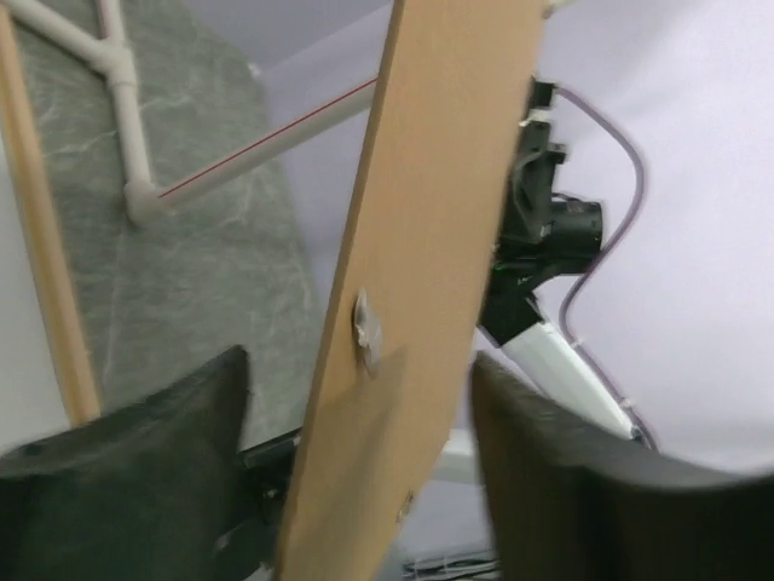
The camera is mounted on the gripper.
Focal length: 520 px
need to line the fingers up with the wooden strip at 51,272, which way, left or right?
left
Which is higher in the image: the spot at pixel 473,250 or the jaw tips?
the spot at pixel 473,250
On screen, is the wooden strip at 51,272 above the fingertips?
yes
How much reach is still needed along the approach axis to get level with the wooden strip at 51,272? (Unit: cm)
about 21.2 cm
